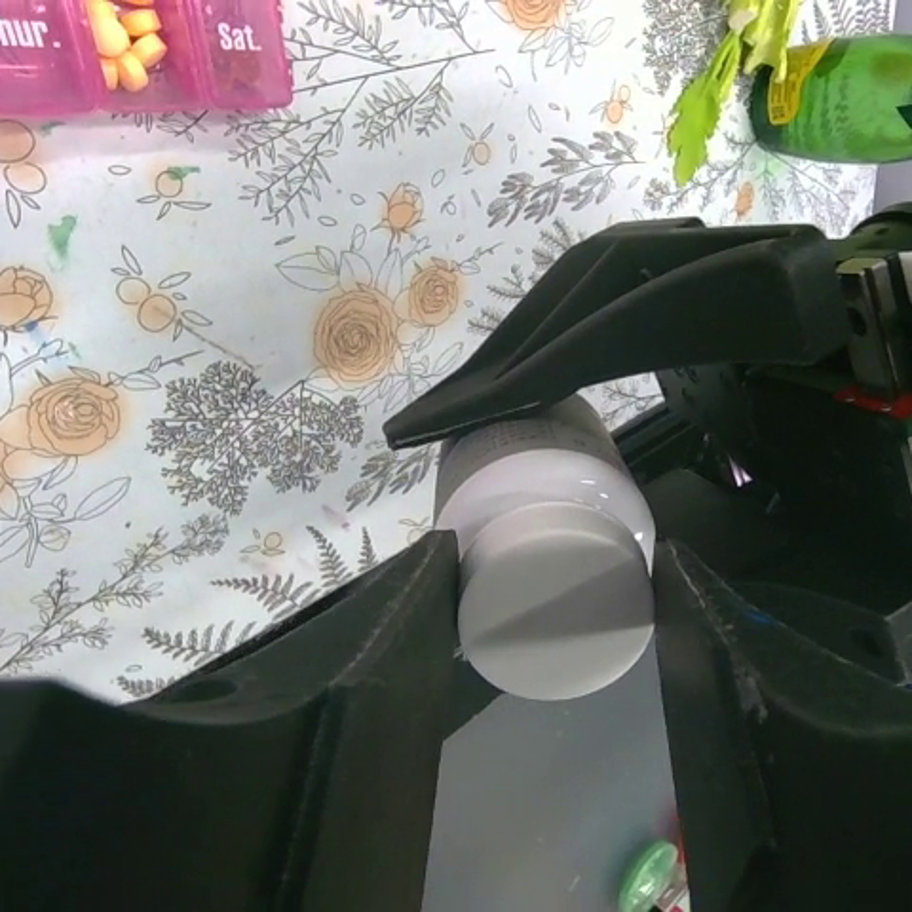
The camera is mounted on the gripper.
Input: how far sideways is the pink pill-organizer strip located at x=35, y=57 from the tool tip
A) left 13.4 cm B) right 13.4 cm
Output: A)
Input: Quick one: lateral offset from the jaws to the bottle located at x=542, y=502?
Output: left 0.3 cm
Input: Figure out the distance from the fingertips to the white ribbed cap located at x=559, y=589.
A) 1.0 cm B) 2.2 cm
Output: A)
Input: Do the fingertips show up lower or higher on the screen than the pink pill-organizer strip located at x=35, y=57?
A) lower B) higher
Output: A)
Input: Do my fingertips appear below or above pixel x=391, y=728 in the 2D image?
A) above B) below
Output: A)
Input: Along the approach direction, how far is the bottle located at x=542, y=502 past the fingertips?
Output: 0.6 cm
